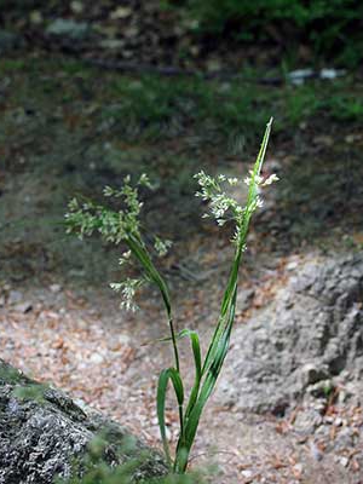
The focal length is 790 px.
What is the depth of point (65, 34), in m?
4.48
